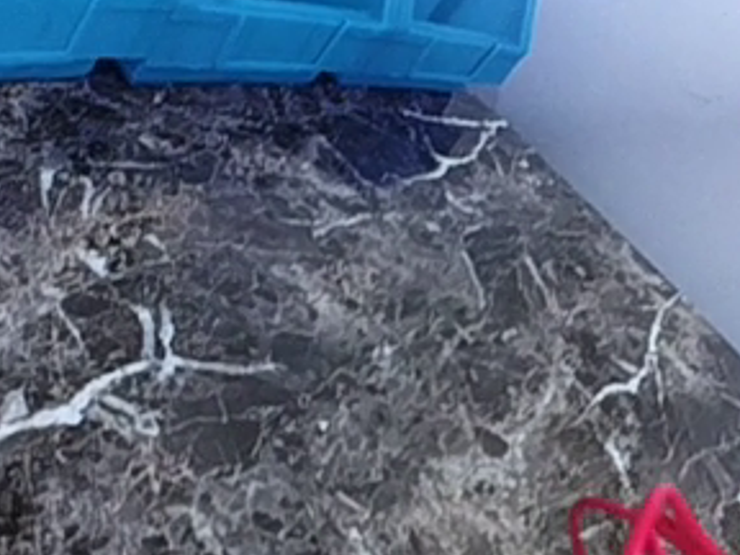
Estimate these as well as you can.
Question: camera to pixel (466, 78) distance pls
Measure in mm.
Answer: 567

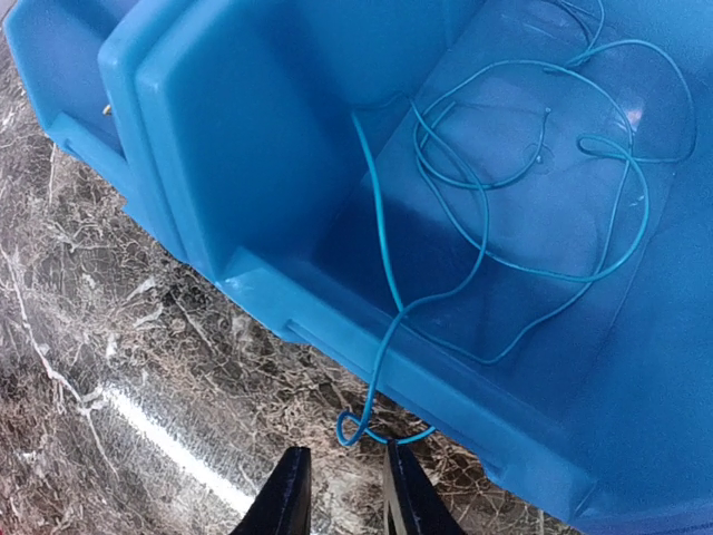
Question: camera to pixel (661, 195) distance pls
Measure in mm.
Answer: 131

